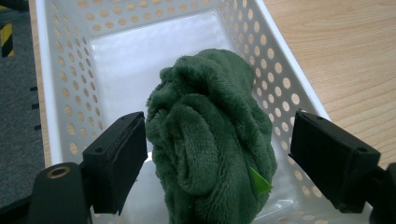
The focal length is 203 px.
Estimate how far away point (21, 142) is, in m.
0.784
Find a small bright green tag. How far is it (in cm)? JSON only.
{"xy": [258, 181], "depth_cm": 11.7}
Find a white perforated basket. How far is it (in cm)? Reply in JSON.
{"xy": [63, 88], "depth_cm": 14.4}
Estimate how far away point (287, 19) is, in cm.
25.0
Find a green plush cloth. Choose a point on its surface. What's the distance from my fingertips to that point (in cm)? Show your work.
Where the fingertips would meet: at (216, 123), depth ~ 11.2 cm
Green plush cloth: at (210, 149), depth ~ 10.2 cm
Forward = object depth - fingertip depth = 10.2 - 11.2 = -1.0 cm
Right of the fingertips ~ -0.4 cm
Down from the fingertips ~ 1.3 cm
Total distance = sqrt(forward**2 + right**2 + down**2) = sqrt((-1.0)**2 + (-0.4)**2 + 1.3**2) = 1.7 cm
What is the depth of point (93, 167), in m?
0.064
